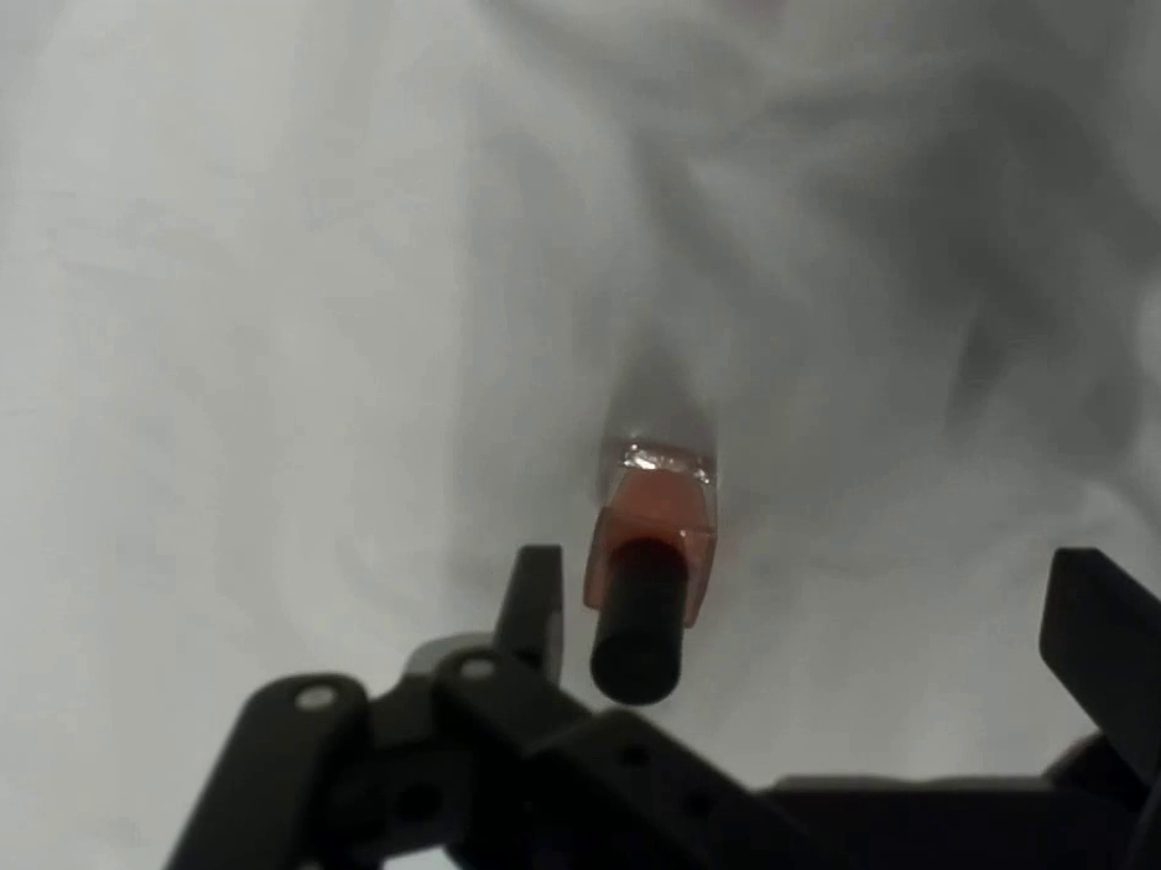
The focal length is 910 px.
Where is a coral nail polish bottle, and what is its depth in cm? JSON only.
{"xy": [656, 534], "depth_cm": 19.5}
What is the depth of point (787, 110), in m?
0.200
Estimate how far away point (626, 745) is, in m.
0.093
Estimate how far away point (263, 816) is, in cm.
8.8
